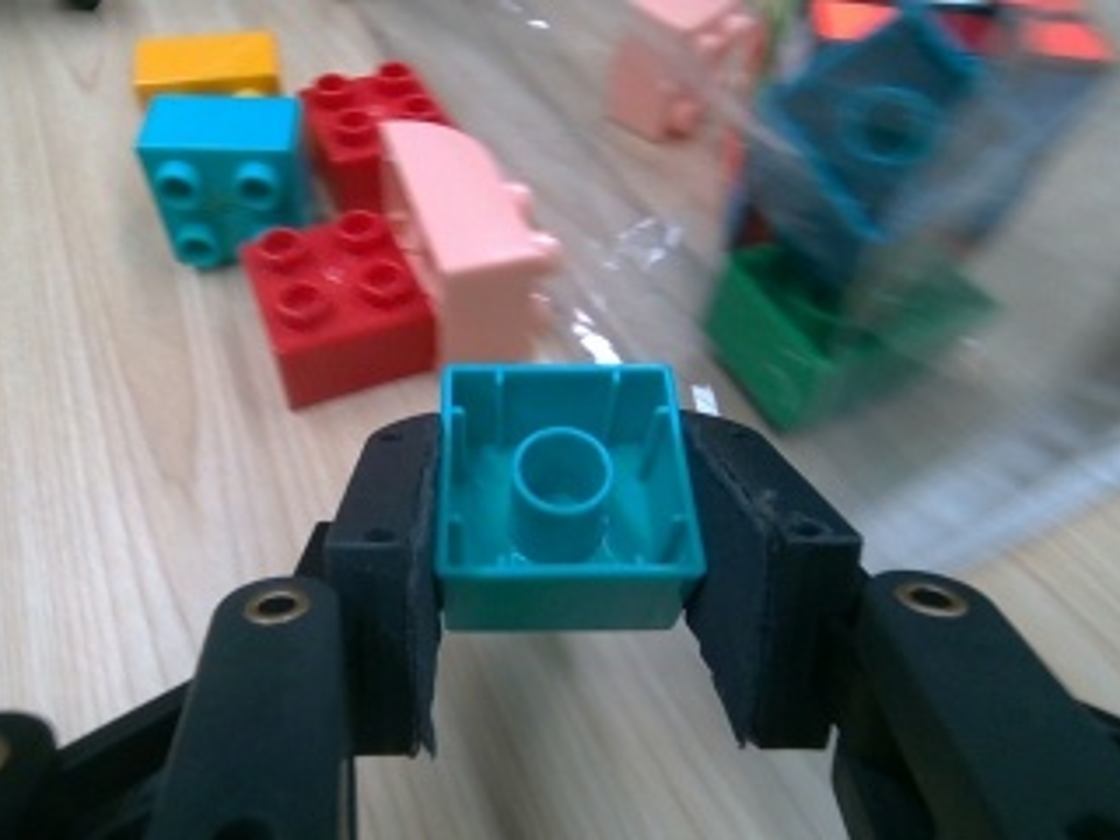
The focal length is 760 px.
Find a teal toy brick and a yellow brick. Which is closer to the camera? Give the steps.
Teal toy brick: pixel (565, 530), depth ≈ 8.9 cm
Yellow brick: pixel (225, 61), depth ≈ 17.1 cm
Compare the depths: 8.9 < 17.1
Answer: teal toy brick
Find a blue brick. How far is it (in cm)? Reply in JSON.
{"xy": [855, 124], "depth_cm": 12.7}
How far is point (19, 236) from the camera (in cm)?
18.0
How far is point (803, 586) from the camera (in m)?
0.070
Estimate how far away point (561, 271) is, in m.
0.182
